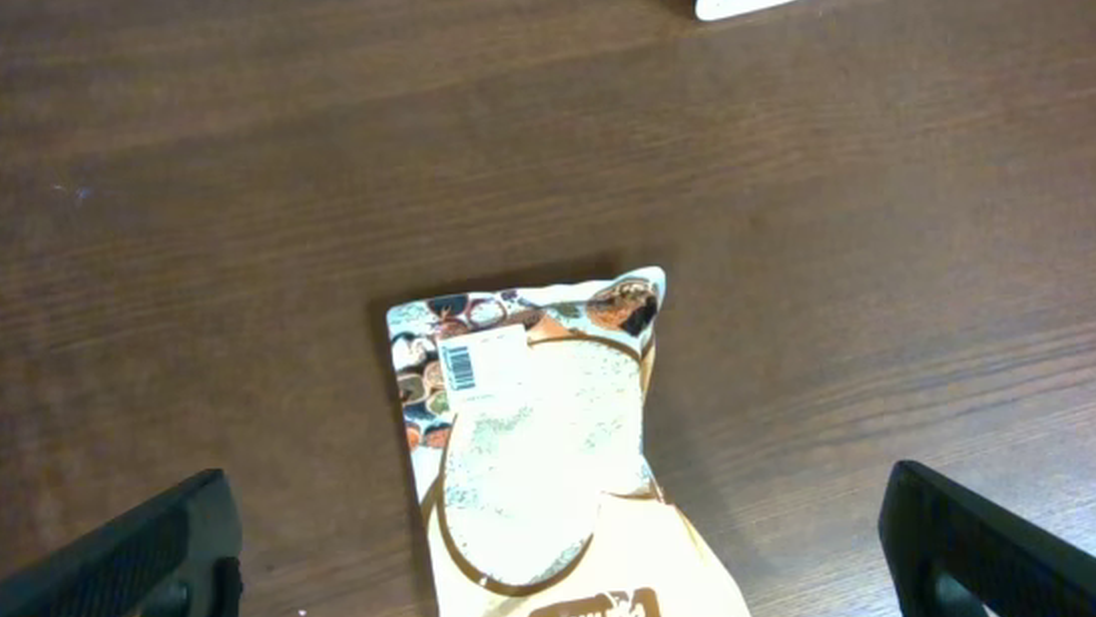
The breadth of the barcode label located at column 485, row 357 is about 0.045 metres.
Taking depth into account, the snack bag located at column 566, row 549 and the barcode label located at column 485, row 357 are 0.110 metres apart.
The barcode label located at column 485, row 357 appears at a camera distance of 0.357 metres.
